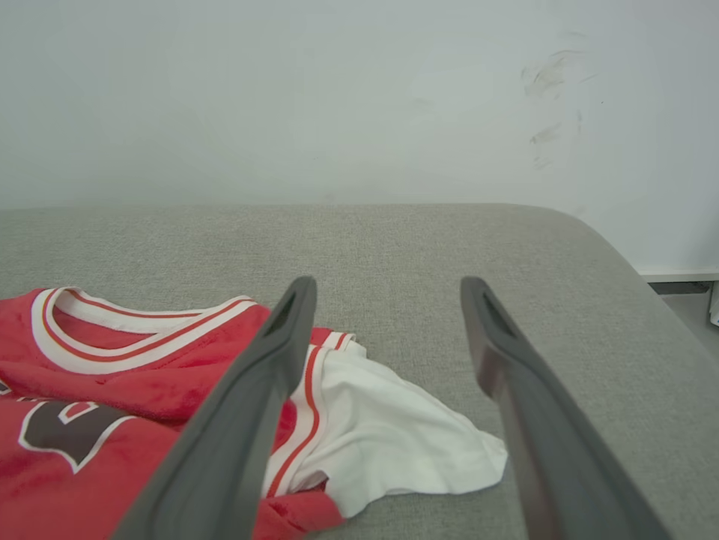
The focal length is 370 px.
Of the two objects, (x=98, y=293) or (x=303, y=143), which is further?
(x=303, y=143)

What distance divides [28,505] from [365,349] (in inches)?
7.03

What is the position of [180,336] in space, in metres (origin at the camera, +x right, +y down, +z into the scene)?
(-0.113, 0.042, 0.238)

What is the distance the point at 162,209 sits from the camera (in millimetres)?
430

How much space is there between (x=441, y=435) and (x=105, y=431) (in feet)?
0.538

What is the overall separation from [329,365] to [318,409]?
27 mm

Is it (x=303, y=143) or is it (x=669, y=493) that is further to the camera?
(x=303, y=143)

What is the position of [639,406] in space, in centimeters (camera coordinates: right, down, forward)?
(18.5, 9.1, 22.6)

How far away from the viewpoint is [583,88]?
51.4 cm

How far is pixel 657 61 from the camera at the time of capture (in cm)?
48.9

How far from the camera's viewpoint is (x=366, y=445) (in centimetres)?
20.1

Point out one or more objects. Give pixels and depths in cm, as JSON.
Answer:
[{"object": "wall", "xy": [281, 91], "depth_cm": 51.6}]

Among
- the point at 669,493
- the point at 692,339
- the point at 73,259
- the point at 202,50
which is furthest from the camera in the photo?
the point at 202,50

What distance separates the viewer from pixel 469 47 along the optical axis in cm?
48.2

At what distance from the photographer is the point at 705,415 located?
22.6 centimetres

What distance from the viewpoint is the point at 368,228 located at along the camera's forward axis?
384 millimetres

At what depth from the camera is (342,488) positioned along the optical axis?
18.2 cm

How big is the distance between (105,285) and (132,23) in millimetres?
368
